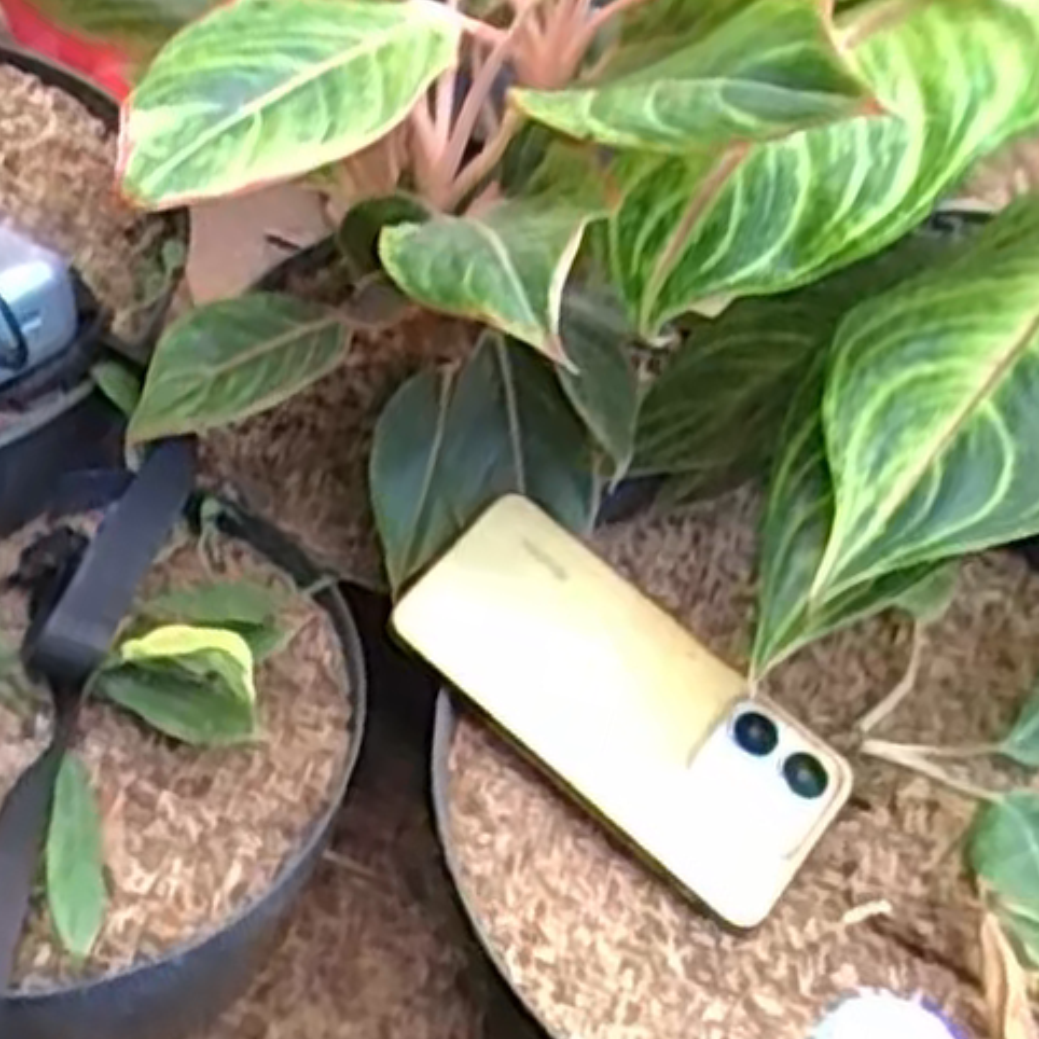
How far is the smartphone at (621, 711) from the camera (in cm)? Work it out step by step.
Edge pixels: (441, 557), (807, 861)
True size parallel to the image plane ~ 17.6 cm
Size in the image = sqrt((807 - 441)**2 + (861 - 557)**2) = 476 px
Focal length ~ 1510 px
Distance = focal length * true size / size in the image = 1510 * 17.6 / 476 = 55.8 cm
